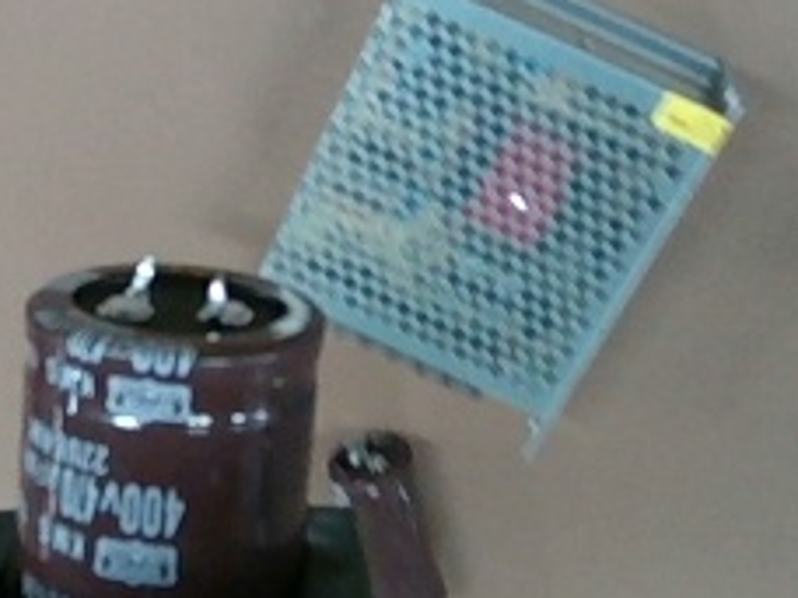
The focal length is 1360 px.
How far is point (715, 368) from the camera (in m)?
0.437
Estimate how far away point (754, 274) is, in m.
0.424
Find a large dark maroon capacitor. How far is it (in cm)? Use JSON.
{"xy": [162, 491], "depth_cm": 12.6}
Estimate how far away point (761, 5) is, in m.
0.396
